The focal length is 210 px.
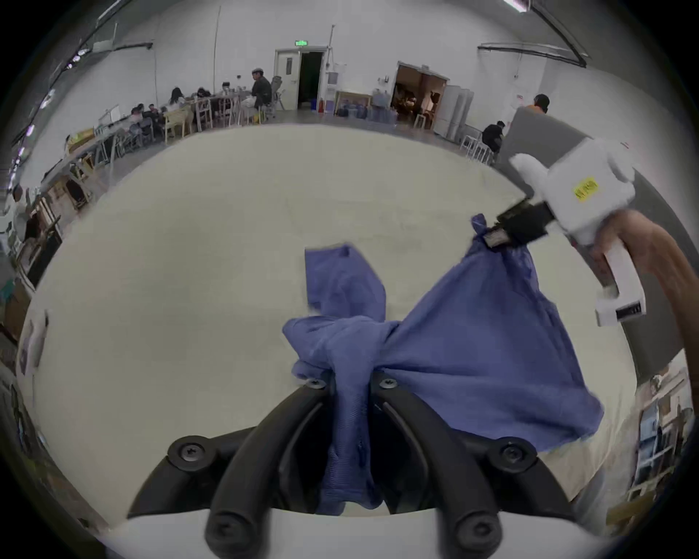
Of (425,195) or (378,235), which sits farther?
(425,195)

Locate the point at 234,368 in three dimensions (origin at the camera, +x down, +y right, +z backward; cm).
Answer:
(8.5, -11.0, -16.7)

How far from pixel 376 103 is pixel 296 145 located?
5.93 meters

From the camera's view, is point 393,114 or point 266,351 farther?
point 393,114

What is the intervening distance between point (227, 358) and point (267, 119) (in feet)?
17.79

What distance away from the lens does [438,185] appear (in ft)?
1.71

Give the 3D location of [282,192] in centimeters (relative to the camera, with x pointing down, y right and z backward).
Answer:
(-17.1, -13.1, -36.8)

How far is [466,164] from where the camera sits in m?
0.83

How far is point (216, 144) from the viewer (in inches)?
24.36

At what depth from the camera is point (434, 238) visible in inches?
13.28

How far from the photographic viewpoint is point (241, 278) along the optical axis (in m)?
0.23

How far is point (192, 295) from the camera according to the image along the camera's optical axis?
8.09 inches

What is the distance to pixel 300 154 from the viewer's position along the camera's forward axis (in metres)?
0.53

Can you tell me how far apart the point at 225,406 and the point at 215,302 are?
11.6cm

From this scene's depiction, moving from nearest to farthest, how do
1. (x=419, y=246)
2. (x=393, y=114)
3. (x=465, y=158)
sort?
(x=419, y=246) → (x=465, y=158) → (x=393, y=114)

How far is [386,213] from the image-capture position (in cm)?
36.5

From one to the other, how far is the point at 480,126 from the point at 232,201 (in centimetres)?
833.6

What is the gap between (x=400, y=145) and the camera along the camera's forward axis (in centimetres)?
79.1

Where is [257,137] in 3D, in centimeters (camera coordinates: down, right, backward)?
(-59.5, -38.5, -67.5)

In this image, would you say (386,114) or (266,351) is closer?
(266,351)

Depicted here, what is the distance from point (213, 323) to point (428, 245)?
0.32 meters

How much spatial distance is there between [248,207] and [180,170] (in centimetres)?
41.2

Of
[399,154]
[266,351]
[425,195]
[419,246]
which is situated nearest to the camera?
[266,351]
